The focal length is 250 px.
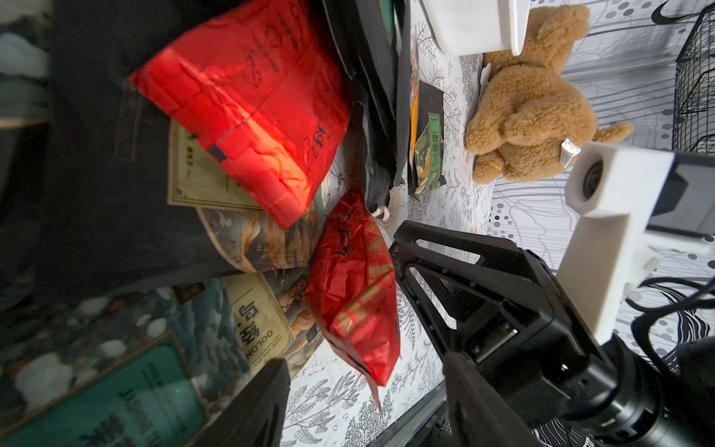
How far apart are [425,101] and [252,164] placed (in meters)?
0.188

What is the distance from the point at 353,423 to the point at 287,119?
20.4 cm

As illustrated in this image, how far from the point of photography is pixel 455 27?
20.6cm

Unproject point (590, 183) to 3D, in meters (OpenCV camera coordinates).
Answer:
(0.108, -0.019, 0.119)

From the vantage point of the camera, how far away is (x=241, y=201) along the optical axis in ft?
0.266

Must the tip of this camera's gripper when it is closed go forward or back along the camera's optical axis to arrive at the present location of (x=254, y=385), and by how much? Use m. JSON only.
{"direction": "back", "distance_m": 0.019}

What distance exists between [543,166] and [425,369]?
0.300 m

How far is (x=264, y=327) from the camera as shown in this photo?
0.336 ft

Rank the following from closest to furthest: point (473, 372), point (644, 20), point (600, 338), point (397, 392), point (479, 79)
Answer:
point (473, 372)
point (600, 338)
point (397, 392)
point (479, 79)
point (644, 20)

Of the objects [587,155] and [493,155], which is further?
[493,155]

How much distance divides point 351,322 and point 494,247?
114 mm

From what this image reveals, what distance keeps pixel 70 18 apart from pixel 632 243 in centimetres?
19.2

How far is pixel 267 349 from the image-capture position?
106 mm

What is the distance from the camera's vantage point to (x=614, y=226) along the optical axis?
0.115 m

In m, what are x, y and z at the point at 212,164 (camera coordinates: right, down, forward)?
(-0.043, -0.016, 0.073)

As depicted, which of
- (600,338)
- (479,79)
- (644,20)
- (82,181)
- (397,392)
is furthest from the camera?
(644,20)

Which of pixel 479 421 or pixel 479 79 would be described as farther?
pixel 479 79

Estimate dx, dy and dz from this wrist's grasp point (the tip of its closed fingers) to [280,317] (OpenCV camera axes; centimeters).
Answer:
(-3.5, -1.3, 1.3)

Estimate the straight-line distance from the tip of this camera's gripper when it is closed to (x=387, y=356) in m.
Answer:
0.015

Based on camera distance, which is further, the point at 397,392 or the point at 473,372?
the point at 397,392

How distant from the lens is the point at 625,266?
0.111 meters

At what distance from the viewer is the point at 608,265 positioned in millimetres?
116

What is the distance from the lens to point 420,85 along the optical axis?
0.207 metres

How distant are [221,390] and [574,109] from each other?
417 mm

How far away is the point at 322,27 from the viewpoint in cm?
9.1

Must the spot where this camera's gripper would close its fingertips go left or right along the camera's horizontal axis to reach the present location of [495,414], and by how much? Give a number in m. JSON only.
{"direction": "right", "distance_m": 0.033}

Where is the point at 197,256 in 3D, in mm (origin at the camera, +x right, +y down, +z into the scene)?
(-48, 9, 74)
